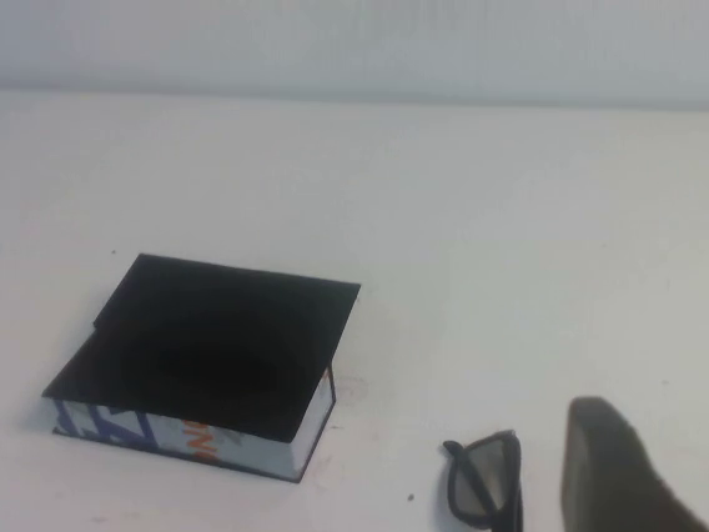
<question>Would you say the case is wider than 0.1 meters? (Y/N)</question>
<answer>Y</answer>
